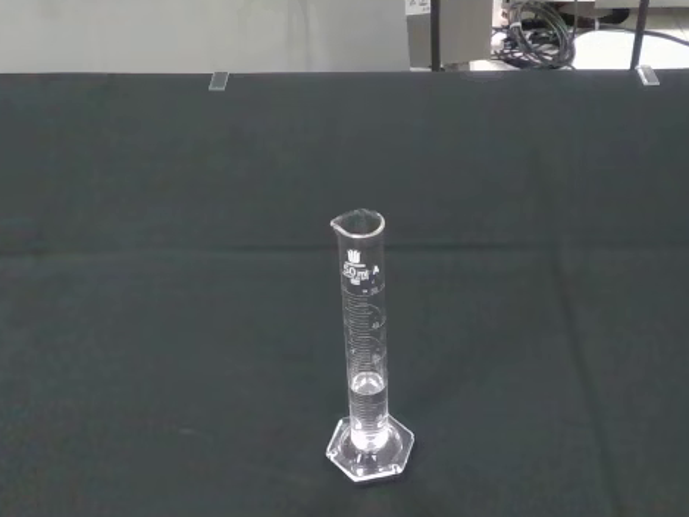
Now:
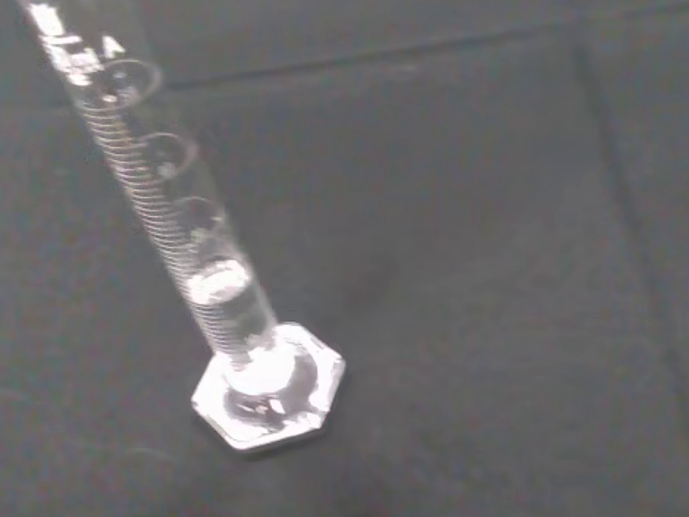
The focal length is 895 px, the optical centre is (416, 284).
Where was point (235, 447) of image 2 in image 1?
[352, 479]
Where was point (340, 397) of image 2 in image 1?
[411, 457]
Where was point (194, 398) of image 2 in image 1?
[328, 449]
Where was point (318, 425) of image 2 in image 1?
[400, 471]
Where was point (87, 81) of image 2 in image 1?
[358, 283]
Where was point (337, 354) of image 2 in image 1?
[411, 433]
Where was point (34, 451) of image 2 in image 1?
[223, 470]
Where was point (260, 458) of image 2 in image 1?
[366, 488]
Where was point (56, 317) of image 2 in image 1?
[226, 389]
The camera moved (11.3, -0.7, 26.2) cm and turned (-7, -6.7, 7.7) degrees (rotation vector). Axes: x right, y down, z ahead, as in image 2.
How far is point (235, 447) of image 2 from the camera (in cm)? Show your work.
Same point in image 1: (352, 479)
Lens distortion: small
Corrected for the turn = (352, 479) rotated by (7, 6.7, -7.7) degrees = (476, 367)
Parallax in x = 476 - 235 = 241 px
Pixels from centre = 476 - 416 = 60 px
Depth = (focal length * move right - pixels from centre * move ahead) / parallax = (895 * 11.3 - 60 * 26.2) / 241 = (10113.5 - 1572) / 241 = 8541.5 / 241 = 35.4 cm
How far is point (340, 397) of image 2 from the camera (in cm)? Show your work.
Same point in image 1: (411, 457)
Lens distortion: small
Corrected for the turn = (411, 457) rotated by (7, 6.7, -7.7) degrees = (531, 339)
Parallax in x = 531 - 340 = 191 px
Pixels from centre = 531 - 416 = 115 px
Depth = (focal length * move right - pixels from centre * move ahead) / parallax = (895 * 11.3 - 115 * 26.2) / 191 = (10113.5 - 3013) / 191 = 7100.5 / 191 = 37.2 cm
